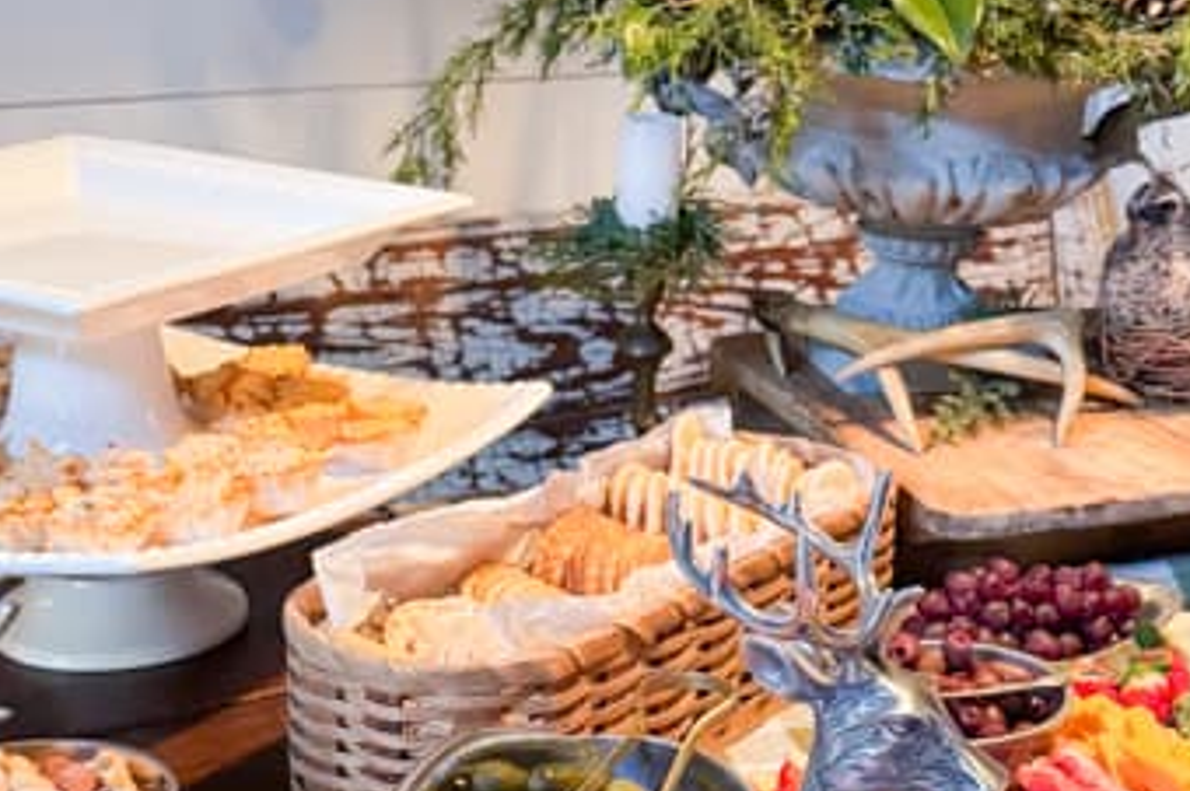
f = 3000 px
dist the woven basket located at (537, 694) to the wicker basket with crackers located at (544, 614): 5cm
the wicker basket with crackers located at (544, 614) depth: 147cm
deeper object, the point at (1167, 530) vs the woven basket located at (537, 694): the point at (1167, 530)
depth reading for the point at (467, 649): 145cm
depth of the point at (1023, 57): 180cm
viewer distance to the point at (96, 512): 148cm
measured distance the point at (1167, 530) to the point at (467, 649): 58cm
